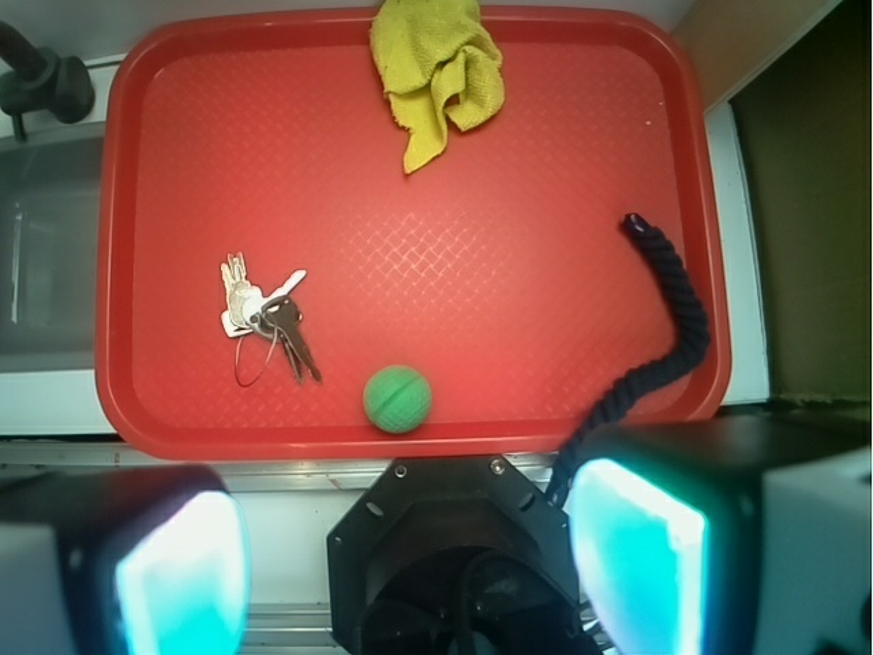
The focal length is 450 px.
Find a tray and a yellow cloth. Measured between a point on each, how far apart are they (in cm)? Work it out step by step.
Tray: at (546, 205), depth ≈ 33.7 cm
Yellow cloth: at (437, 70), depth ≈ 32.7 cm
Offset across the image ≈ 12.9 cm
Depth offset = 33.7 − 32.7 = 1.0 cm
Straight-line distance = √(offset across the image² + depth offset²) = √(12.9² + 1.0²) = 12.9 cm
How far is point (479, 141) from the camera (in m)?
0.34
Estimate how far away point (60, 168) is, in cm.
34.8
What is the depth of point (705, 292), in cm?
31.9
